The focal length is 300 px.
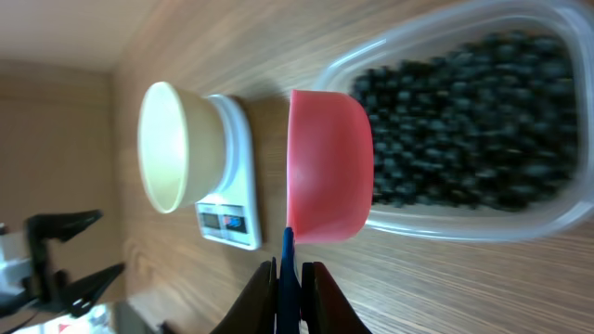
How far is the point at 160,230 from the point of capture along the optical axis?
2.369 ft

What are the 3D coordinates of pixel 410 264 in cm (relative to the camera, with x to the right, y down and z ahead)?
(9.9, 8.3, 25.3)

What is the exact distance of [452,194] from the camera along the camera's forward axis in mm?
177

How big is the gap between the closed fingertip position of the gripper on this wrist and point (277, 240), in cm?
29.8

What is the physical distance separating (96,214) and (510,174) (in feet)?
1.68

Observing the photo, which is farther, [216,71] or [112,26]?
[112,26]

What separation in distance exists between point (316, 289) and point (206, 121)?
31.4 centimetres

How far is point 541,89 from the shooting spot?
0.14 m

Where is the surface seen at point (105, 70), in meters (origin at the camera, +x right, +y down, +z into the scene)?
(-0.625, -0.317, 0.988)

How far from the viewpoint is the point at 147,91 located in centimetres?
73.3

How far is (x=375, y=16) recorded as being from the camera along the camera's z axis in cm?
26.2

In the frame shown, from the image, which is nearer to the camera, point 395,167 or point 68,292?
point 395,167

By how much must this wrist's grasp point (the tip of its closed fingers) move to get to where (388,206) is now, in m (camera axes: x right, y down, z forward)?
(0.063, -0.008, 0.107)

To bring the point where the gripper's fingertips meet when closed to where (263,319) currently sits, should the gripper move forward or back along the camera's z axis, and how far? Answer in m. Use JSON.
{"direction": "back", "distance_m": 0.031}

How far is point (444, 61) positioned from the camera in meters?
0.18

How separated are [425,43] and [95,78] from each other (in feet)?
3.71

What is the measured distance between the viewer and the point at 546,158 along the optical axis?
0.460ft

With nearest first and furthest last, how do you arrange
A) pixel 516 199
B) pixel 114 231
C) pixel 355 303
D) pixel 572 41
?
pixel 572 41 < pixel 516 199 < pixel 355 303 < pixel 114 231

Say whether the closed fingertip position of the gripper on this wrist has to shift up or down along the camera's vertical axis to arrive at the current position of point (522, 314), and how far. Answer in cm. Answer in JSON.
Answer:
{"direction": "down", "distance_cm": 6.2}

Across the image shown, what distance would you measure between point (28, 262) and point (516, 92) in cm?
51.5

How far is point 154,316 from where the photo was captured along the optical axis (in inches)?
31.83

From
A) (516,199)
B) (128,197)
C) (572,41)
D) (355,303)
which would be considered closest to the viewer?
(572,41)

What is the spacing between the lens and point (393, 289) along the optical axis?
26.7 cm

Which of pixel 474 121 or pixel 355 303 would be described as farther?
pixel 355 303

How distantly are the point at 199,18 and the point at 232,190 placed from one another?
30.8cm

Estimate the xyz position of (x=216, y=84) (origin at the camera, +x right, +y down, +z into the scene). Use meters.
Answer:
(-0.122, -0.129, 0.474)

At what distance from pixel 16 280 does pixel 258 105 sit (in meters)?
0.36
